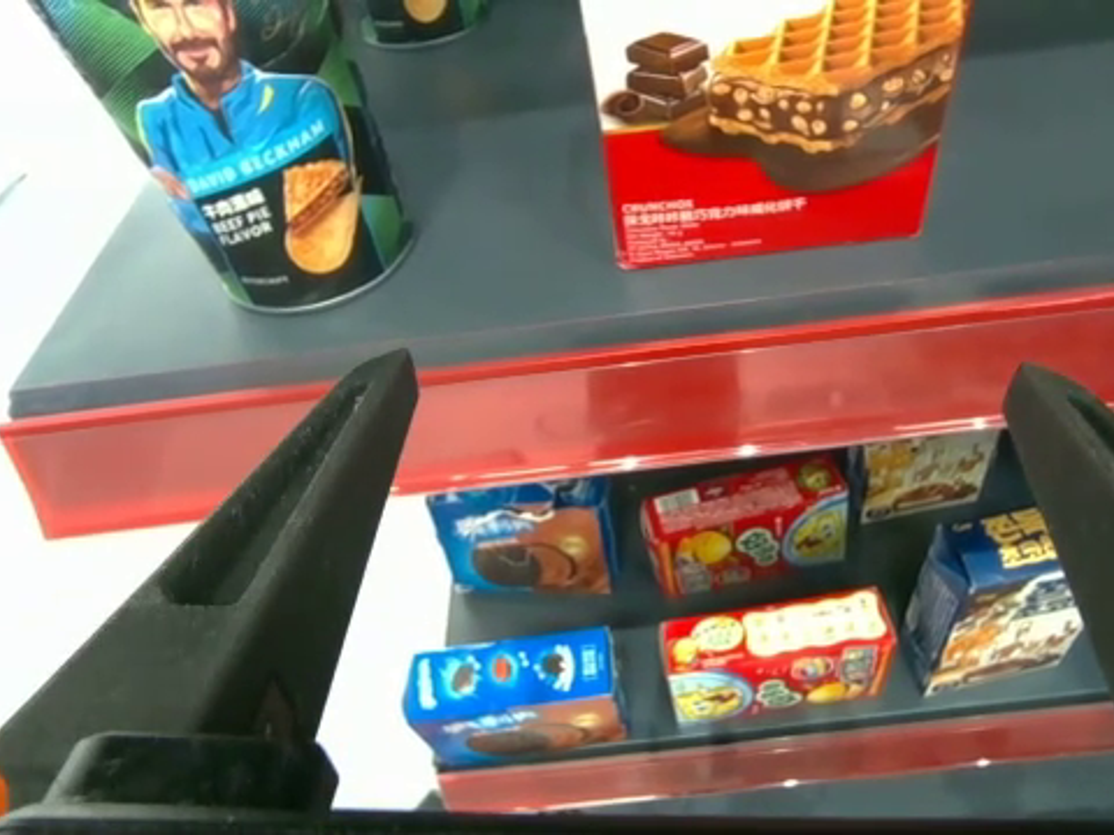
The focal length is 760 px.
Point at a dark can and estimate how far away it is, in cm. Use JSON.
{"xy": [223, 82], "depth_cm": 18.9}
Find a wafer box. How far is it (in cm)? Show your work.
Position in the image: (771, 96)
Opposite edges: (602, 133), (938, 133)
Size in pixels = 938 - 602 = 336 px
True size ≈ 9.3 cm
Depth = focal length · true size / size in pixels = 760 · 9.3 / 336 = 21.0 cm
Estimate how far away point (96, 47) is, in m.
0.183
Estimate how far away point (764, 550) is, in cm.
55.2
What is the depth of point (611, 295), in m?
0.229
